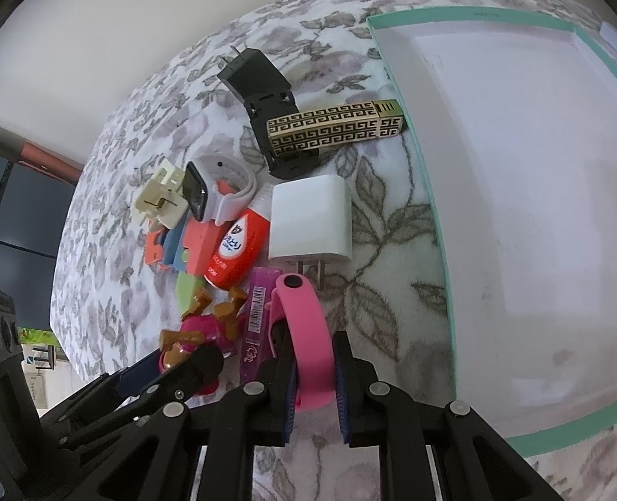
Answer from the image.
So how far away from us is point (162, 459) in this picture? -> 4.3 centimetres, roughly.
which one is more distant point (302, 154) or point (406, 378) -> Probably point (302, 154).
Which one is more in the foreground, point (466, 102) or point (235, 398)? -> Point (235, 398), I think.
